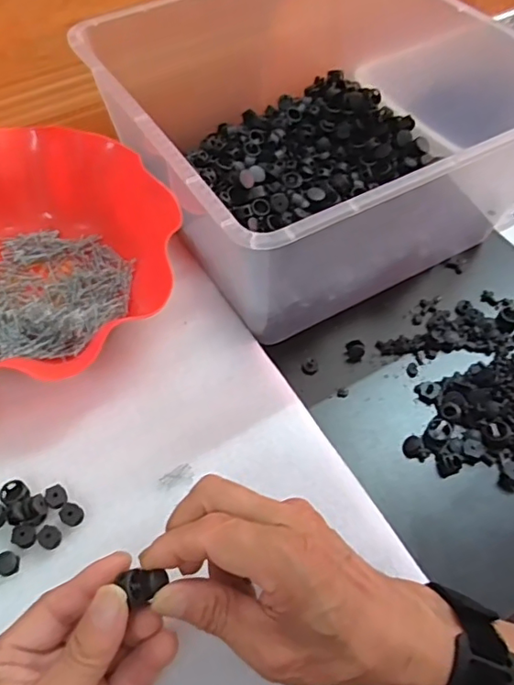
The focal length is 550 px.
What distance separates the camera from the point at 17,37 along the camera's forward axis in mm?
439

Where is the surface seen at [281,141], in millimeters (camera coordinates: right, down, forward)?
(24, -201, 562)

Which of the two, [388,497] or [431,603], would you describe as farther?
[388,497]

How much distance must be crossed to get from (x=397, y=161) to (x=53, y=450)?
1.326 ft

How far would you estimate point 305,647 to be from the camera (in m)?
0.241

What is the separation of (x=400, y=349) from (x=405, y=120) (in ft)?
0.816

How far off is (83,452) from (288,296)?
0.179 m

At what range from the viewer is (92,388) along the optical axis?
40.6cm

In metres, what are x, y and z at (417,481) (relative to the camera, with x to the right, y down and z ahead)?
(0.107, 0.093, 0.371)

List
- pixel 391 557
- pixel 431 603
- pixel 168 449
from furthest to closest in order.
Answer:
pixel 168 449 > pixel 391 557 > pixel 431 603

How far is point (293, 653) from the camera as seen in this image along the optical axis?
0.241 m

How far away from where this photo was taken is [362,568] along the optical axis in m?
0.270

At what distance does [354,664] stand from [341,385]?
20.6cm

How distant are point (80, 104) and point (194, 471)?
36.5 cm

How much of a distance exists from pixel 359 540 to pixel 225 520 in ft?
0.409

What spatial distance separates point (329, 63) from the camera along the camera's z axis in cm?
60.0

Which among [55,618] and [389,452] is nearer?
[55,618]

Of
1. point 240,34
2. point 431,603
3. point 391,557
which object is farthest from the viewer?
point 240,34

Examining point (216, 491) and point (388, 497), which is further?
point (388, 497)

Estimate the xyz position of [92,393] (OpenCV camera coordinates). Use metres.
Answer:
(-0.122, 0.038, 0.404)

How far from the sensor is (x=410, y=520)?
35.4 cm

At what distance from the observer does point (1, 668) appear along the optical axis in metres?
0.248

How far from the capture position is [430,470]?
1.239 feet
